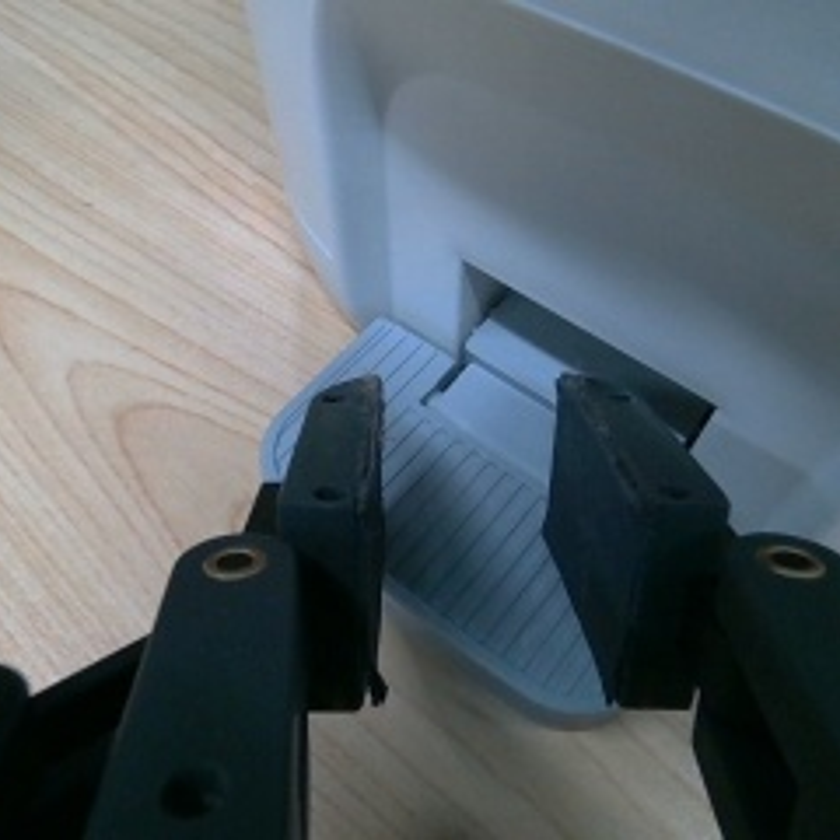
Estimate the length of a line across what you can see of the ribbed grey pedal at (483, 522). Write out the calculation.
Physical span ~ 2.3 cm
Edge pixels: (406, 604), (526, 477)
Apparent span = sqrt((526 - 406)**2 + (604 - 477)**2) = 175 px
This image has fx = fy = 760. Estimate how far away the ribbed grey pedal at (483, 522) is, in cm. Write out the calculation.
Distance = focal length * physical span / apparent span = 760 * 2.3 / 175 = 10.0 cm
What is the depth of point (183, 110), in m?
0.183
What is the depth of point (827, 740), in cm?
5.1
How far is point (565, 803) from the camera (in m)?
0.101
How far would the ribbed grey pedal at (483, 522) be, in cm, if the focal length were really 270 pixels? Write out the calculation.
Distance = focal length * physical span / apparent span = 270 * 2.3 / 175 = 3.5 cm
